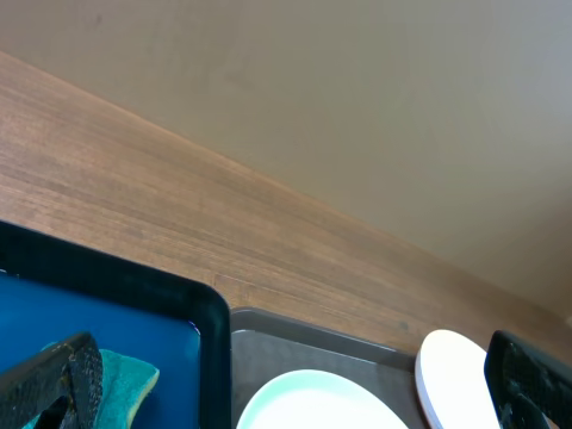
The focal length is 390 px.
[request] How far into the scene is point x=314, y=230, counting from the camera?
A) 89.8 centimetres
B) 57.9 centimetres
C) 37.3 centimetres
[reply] B)
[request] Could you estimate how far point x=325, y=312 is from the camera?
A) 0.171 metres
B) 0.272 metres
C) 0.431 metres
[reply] C)
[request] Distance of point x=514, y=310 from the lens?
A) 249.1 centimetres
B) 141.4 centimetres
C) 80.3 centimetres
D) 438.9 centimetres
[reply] C)
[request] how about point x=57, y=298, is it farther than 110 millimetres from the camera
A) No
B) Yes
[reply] B)
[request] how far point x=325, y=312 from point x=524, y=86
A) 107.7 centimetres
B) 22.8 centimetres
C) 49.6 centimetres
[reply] C)
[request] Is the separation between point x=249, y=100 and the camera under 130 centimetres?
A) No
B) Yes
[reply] B)
